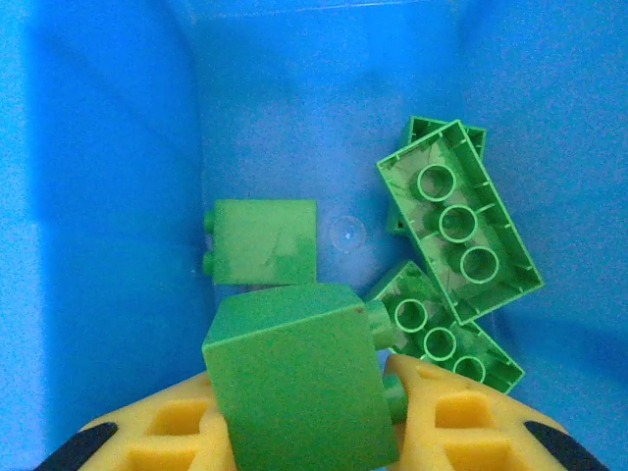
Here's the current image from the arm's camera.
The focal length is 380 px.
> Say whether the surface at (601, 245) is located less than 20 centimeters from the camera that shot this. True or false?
True.
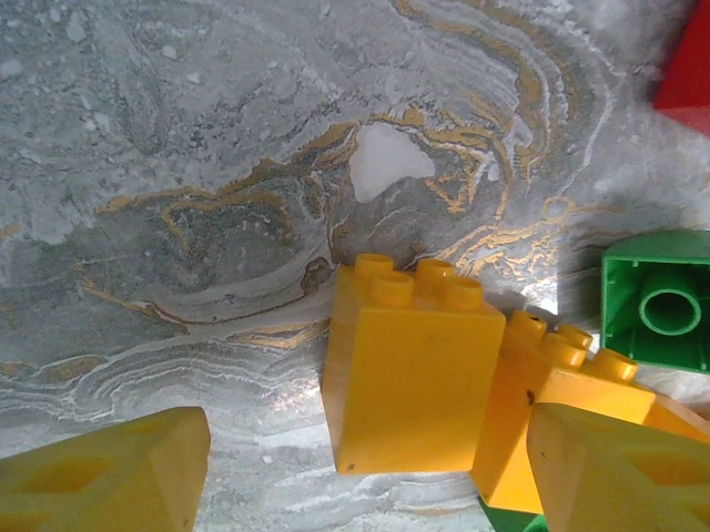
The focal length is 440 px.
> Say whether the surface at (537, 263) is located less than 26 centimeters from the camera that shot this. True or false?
True.
